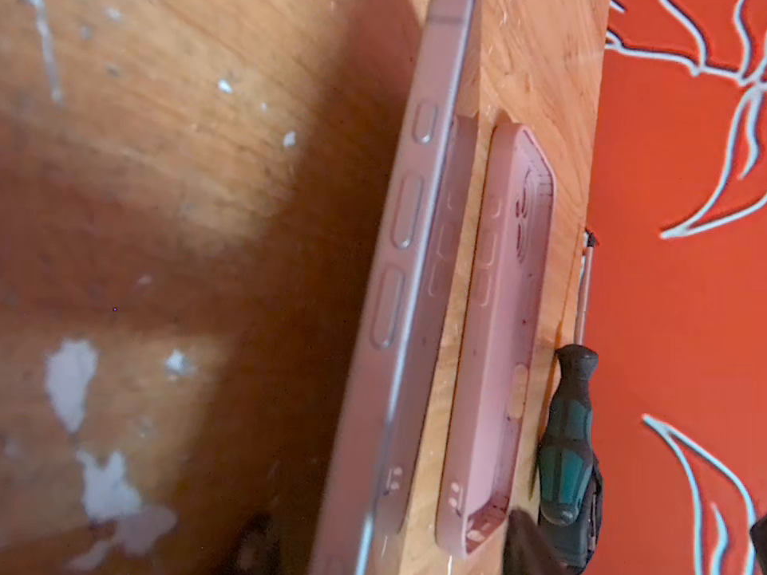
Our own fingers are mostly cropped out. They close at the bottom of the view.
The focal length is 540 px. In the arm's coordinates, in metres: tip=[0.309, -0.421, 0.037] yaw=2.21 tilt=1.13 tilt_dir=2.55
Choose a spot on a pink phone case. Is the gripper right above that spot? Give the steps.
Pink phone case: at (520, 179)
Where the gripper would land: (285, 513)
Error right in the picture ≈ 0.138 m
Error up in the picture ≈ 0.052 m
Picture right, in the arm's axes = (cos(yaw), sin(yaw)) = (cos(2.21), sin(2.21)) = (-0.597, 0.803)
Picture up, in the arm's axes = (-sin(yaw), cos(yaw)) = (-0.803, -0.597)
Move = error right × picture right + error up × picture up = 0.138 × (-0.597, 0.803) + 0.052 × (-0.803, -0.597) = (-0.124, 0.080) m
Target = tip + move = (0.309, -0.421) + (-0.124, 0.080) = (0.185, -0.341) m
Distance to move = √((-0.124)² + 0.080²) = 0.148 m
Lined up (within 0.02 m)? 0.148 ≥ 0.02, so no
